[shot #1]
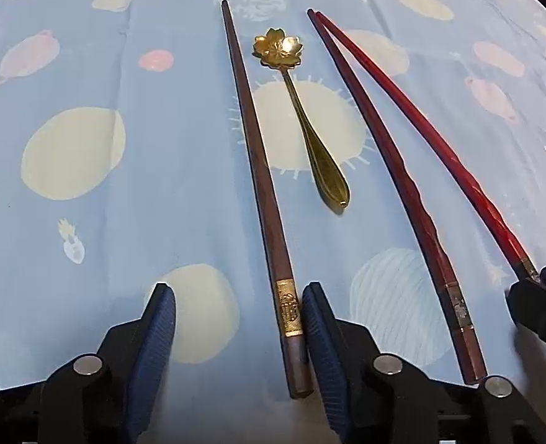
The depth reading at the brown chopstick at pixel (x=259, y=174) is 15.6 cm.
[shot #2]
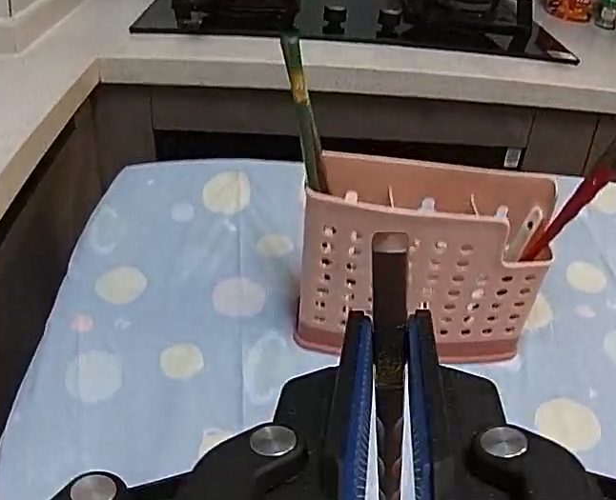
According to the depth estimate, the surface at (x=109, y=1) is 99.8 cm from the camera.
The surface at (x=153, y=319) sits 47.4 cm from the camera.
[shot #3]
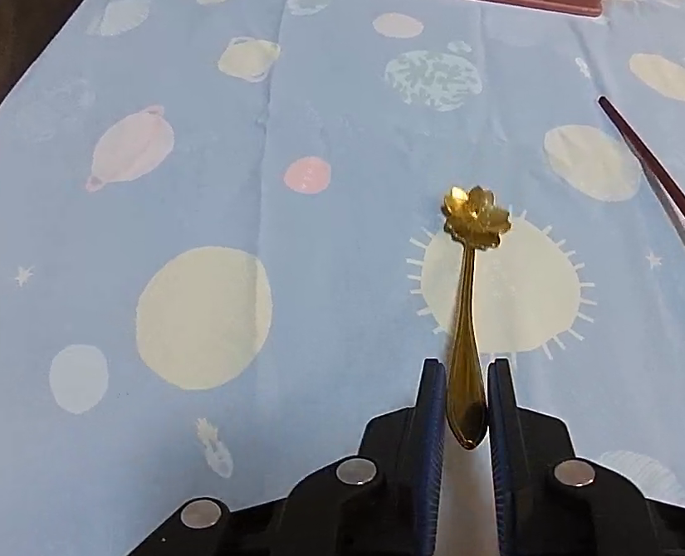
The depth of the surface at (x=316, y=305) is 17.6 cm.
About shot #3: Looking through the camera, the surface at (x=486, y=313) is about 17.3 cm away.
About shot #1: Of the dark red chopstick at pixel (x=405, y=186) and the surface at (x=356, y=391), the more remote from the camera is the dark red chopstick at pixel (x=405, y=186).
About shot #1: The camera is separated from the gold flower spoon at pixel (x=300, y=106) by 18.1 cm.
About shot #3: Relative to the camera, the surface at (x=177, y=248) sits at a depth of 18.9 cm.
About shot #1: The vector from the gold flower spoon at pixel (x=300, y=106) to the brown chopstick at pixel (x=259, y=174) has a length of 4.9 cm.
